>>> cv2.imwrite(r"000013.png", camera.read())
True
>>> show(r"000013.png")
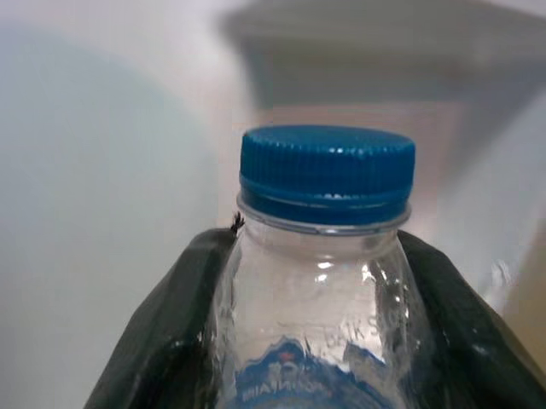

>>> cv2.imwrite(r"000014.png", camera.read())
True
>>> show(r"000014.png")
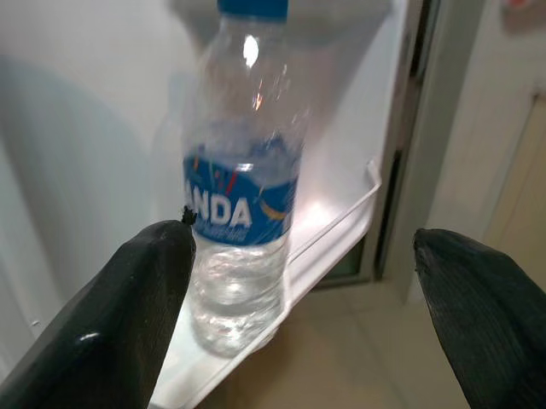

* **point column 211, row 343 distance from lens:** 21.9 cm
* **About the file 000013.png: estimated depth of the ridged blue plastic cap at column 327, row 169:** 6.0 cm
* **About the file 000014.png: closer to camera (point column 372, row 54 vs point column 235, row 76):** Point column 235, row 76
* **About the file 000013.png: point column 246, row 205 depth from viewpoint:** 6.9 cm
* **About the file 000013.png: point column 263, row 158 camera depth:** 6.3 cm
